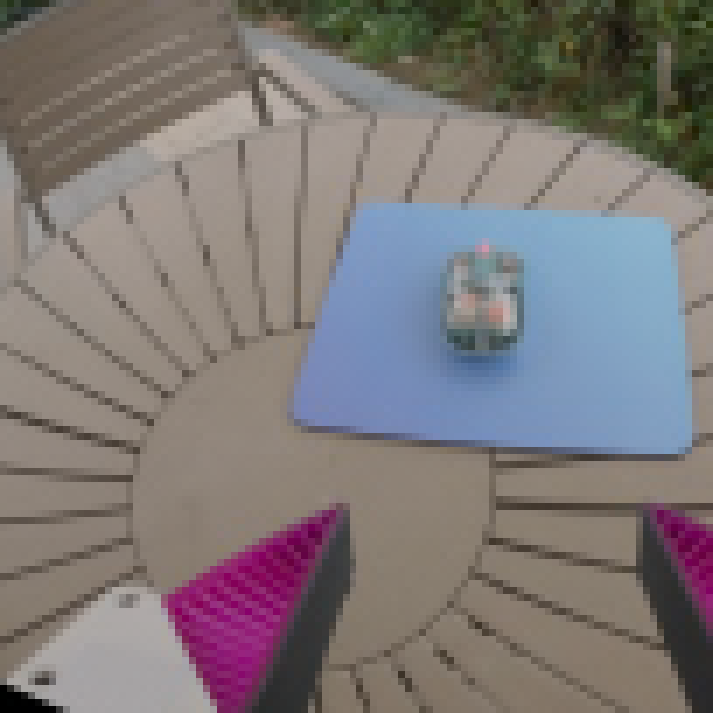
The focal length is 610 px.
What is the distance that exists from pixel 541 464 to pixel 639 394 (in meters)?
0.080

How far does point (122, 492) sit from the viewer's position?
1.319ft

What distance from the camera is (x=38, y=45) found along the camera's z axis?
2.775 feet

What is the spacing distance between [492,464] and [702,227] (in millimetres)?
271

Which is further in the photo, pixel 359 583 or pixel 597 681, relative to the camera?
pixel 359 583

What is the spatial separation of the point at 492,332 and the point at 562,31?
1565mm

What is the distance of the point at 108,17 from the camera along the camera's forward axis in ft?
2.868

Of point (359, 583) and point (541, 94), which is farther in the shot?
point (541, 94)

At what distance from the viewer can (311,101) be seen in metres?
0.873

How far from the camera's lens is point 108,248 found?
557mm

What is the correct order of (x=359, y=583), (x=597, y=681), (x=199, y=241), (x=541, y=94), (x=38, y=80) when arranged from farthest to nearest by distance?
1. (x=541, y=94)
2. (x=38, y=80)
3. (x=199, y=241)
4. (x=359, y=583)
5. (x=597, y=681)

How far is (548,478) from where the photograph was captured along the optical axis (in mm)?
350

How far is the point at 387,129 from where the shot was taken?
0.581 meters

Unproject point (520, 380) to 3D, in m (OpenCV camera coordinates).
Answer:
(0.106, 0.017, 0.388)

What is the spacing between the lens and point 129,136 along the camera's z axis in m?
0.985

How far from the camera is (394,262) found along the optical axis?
1.533 ft

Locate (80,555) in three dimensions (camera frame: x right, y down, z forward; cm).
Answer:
(-20.0, 14.1, 37.8)

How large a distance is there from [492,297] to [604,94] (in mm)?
1510

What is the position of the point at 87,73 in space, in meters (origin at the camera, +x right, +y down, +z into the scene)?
(-0.497, -0.459, 0.905)

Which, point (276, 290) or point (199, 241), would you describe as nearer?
point (276, 290)

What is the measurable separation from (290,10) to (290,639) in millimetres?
2748

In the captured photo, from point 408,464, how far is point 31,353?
35.7 cm

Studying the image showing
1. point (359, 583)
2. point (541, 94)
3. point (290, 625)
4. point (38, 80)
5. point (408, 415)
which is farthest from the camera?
point (541, 94)
